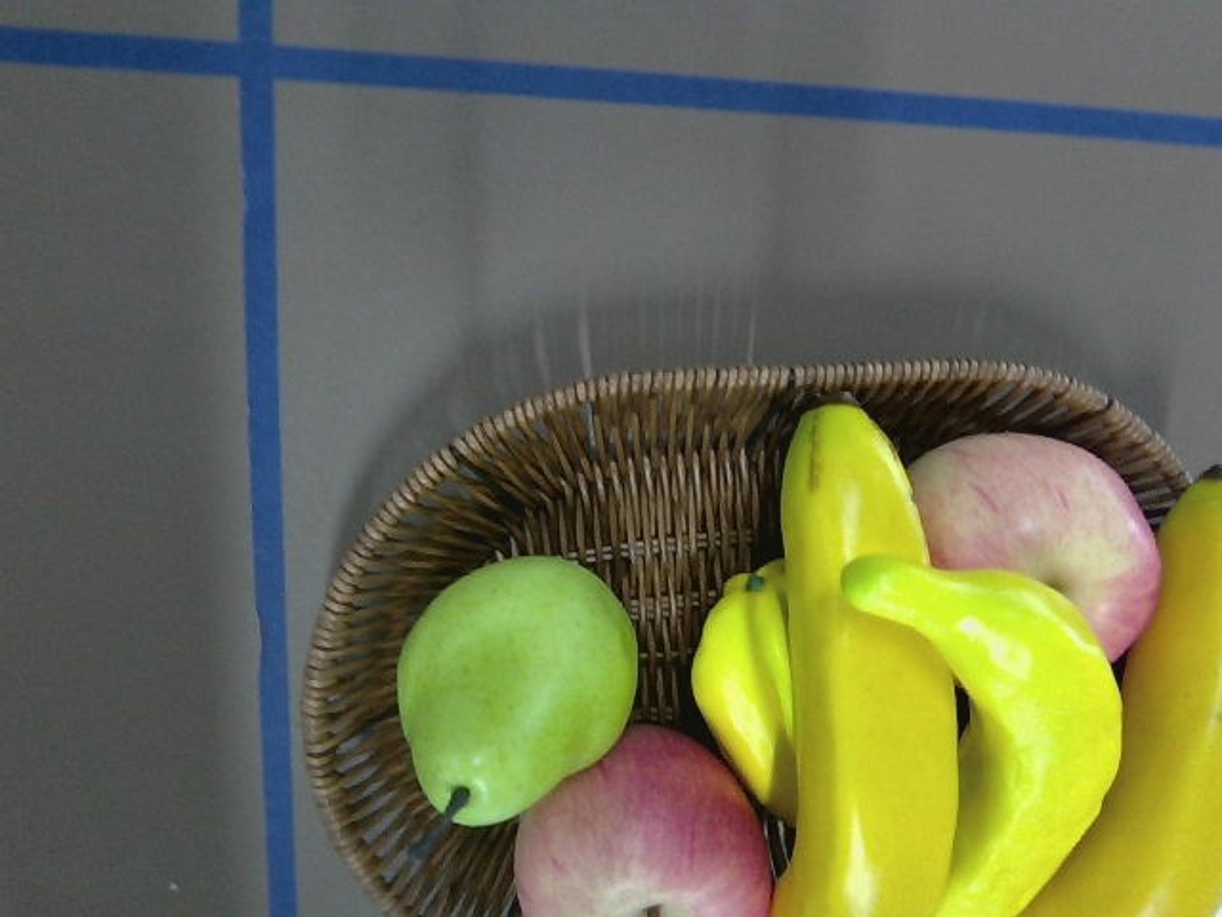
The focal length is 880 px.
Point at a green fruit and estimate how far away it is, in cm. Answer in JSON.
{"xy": [520, 658], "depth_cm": 24.5}
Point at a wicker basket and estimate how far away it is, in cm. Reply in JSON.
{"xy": [642, 476], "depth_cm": 30.2}
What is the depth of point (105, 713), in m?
0.305
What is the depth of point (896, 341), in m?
0.310
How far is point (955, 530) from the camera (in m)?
0.253
